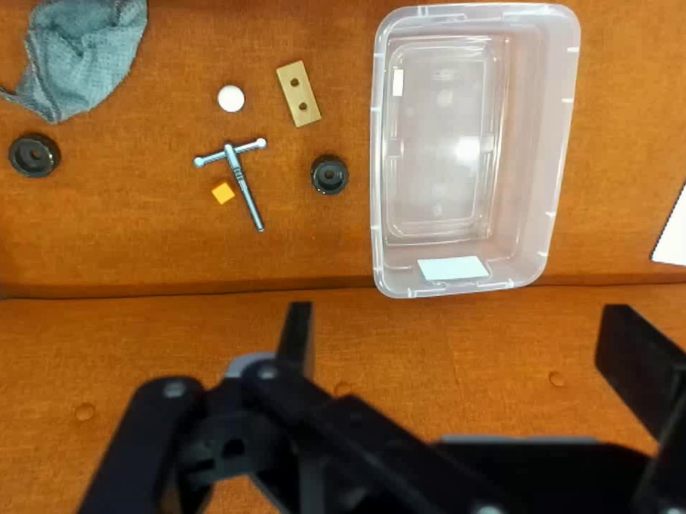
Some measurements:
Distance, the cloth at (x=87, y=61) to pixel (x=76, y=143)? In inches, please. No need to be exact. ~5 inches
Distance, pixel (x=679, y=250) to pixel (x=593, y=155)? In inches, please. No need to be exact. ~11 inches
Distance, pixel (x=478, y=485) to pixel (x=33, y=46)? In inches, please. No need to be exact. ~35 inches
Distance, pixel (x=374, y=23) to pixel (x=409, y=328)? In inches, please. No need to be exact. ~19 inches
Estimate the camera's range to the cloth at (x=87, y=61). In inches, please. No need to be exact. ~31 inches
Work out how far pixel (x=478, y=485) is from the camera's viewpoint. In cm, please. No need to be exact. ~7 centimeters
